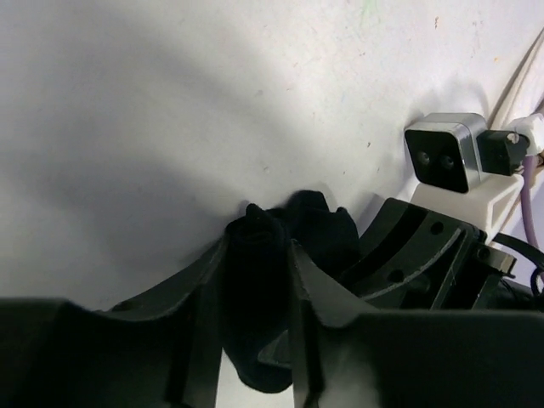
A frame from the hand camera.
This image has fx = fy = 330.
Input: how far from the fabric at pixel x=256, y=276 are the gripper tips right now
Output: Approximately 1.5 centimeters.
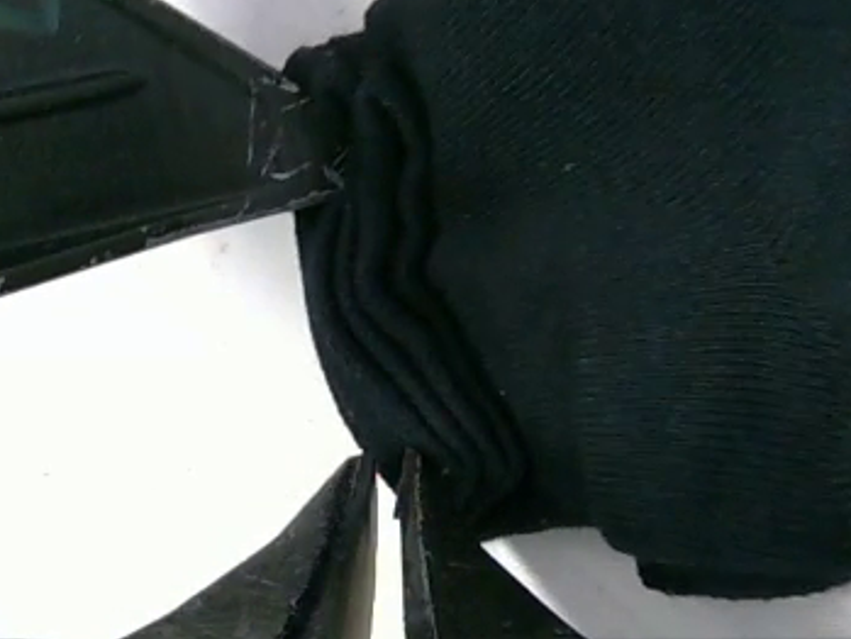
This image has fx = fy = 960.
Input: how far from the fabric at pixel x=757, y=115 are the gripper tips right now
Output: Approximately 7.5 centimeters.
